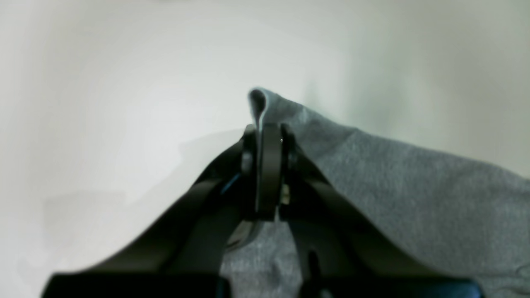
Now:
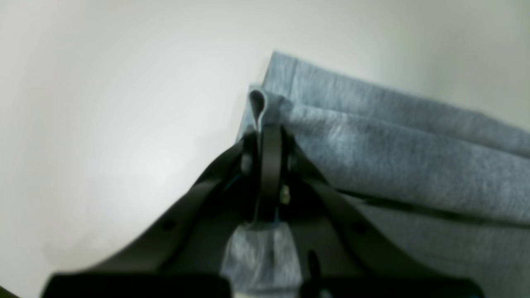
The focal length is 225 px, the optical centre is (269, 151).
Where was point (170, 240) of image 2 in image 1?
on the gripper
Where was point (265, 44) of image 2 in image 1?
hidden
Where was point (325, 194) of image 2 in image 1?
on the gripper
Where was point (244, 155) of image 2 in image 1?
on the gripper
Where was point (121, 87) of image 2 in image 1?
out of view
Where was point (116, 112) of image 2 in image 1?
out of view
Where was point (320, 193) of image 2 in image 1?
on the gripper
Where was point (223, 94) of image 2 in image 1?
out of view
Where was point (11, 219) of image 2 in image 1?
out of view
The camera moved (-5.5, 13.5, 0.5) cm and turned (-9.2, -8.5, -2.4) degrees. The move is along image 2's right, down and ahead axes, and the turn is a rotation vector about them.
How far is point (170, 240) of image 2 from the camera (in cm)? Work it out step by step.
Same point in image 1: it moves with the camera, so can't triangulate
Estimated depth ≈ 5.7 cm
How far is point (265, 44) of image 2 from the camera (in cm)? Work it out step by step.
Same point in image 1: hidden, so can't triangulate
Estimated depth ≈ 18.2 cm
